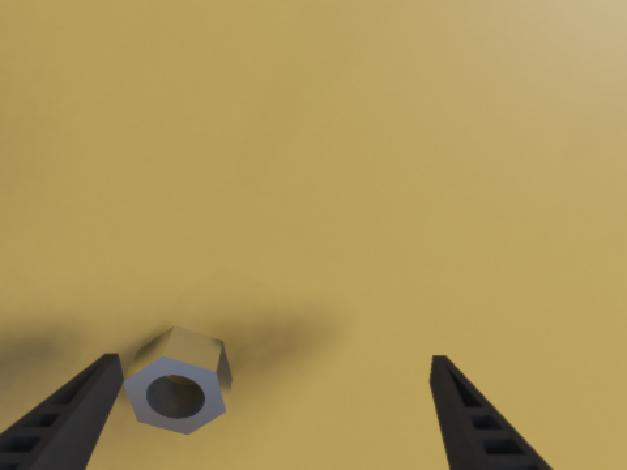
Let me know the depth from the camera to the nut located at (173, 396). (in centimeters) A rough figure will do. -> 15
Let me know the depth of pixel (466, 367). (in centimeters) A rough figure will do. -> 15
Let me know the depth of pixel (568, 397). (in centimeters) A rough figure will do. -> 16
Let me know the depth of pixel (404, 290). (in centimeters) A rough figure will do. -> 14
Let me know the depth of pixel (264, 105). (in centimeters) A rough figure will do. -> 11
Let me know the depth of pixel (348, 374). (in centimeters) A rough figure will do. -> 15
